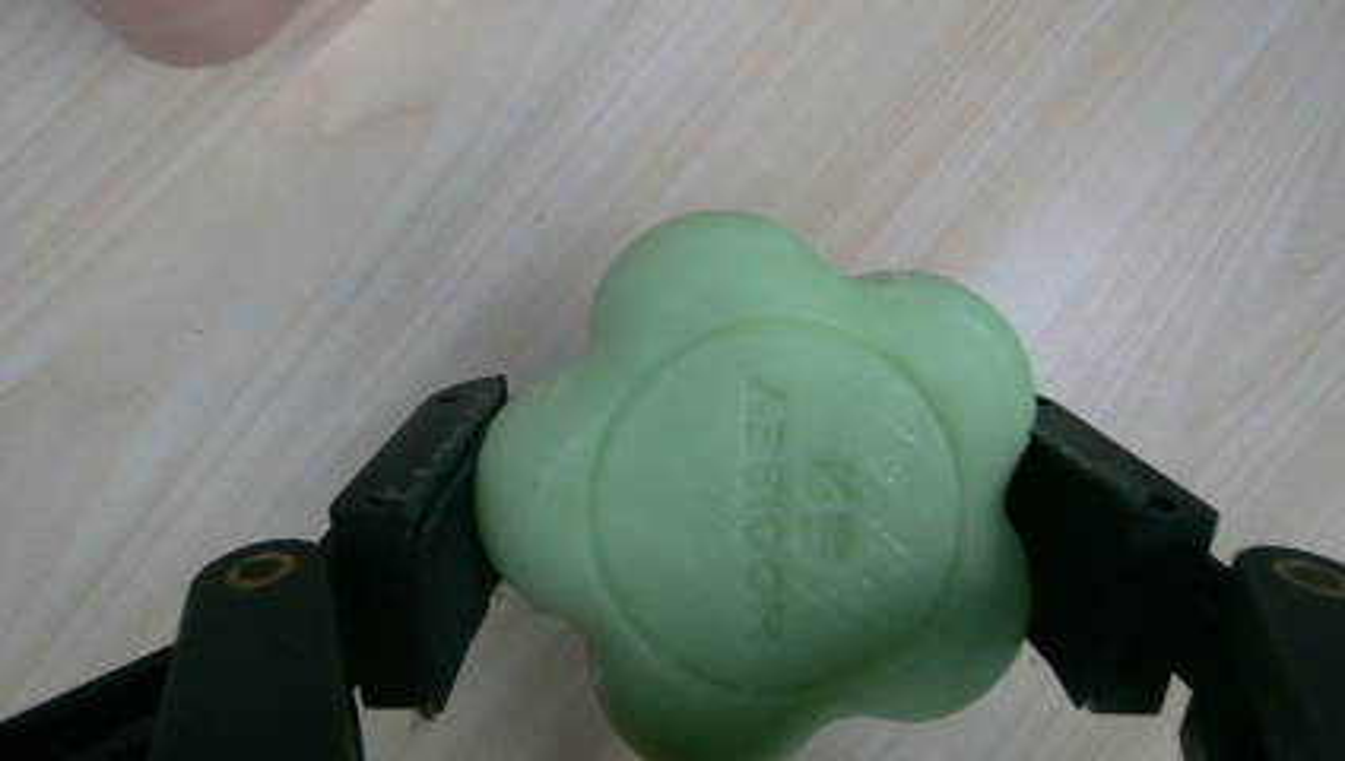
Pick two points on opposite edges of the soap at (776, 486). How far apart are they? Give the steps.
Real size ≈ 5.8 cm
Endpoints: (477, 486), (1007, 486)
Apparent size = 1007 − 477 = 530 px
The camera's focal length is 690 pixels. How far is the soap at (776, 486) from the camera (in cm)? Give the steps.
Depth = focal length × real size ÷ apparent size = 690 × 5.8 ÷ 530 = 7.6 cm
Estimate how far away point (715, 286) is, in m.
0.069
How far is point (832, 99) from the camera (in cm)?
14.8
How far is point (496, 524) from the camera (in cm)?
7.4
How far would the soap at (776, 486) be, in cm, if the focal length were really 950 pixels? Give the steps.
Depth = focal length × real size ÷ apparent size = 950 × 5.8 ÷ 530 = 10.4 cm
